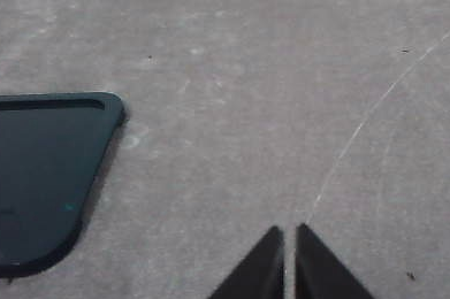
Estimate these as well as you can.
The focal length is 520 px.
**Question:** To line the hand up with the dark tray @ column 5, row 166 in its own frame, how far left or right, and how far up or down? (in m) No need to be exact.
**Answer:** 0.17 metres to the left and 0.07 metres down

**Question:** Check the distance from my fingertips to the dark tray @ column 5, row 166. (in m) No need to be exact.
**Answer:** 0.26 metres

